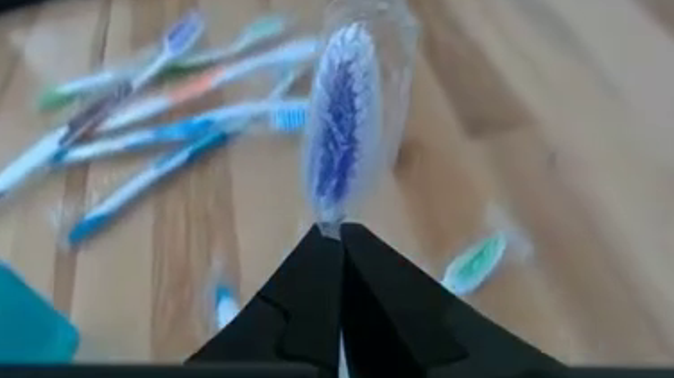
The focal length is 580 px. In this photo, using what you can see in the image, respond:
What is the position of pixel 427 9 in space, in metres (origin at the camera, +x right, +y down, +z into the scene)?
(0.061, -0.123, 0.396)

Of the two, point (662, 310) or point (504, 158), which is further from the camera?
point (504, 158)

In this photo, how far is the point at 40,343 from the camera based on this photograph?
0.255m

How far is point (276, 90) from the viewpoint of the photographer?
0.360 meters

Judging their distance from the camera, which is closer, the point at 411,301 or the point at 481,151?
the point at 411,301

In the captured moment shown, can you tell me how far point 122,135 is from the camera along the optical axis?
0.359m

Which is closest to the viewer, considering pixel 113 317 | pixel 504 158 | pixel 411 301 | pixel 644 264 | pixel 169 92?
pixel 411 301

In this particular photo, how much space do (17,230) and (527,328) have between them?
11.01 inches

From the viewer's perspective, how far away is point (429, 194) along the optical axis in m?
0.301

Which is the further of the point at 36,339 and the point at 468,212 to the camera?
the point at 468,212

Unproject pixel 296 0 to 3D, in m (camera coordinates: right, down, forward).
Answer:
(-0.031, -0.142, 0.428)

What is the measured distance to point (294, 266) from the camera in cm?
8.5

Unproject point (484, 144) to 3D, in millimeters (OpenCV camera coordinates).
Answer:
(78, -24, 316)

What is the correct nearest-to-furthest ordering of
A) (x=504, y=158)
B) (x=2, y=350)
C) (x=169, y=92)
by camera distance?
(x=2, y=350)
(x=504, y=158)
(x=169, y=92)

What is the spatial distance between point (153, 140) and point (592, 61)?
0.261m

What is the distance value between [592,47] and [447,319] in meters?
0.324

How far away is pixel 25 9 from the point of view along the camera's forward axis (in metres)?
0.492

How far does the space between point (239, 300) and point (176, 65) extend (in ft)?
0.621

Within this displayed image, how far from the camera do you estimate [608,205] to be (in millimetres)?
282

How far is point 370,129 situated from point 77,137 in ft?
0.998

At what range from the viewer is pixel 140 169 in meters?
0.342

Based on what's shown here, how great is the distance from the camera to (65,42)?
0.448 meters

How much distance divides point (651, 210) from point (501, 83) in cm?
10.7
